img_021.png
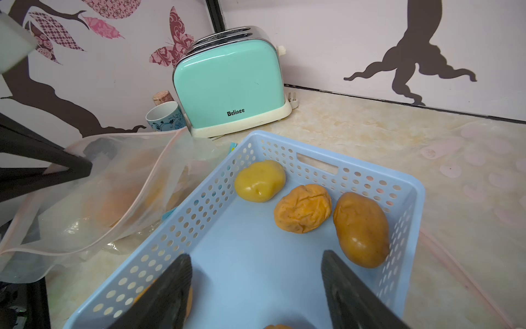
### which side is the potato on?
Right

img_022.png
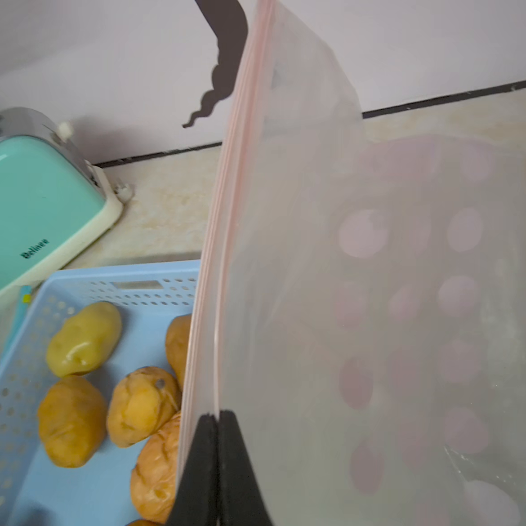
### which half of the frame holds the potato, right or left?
Left

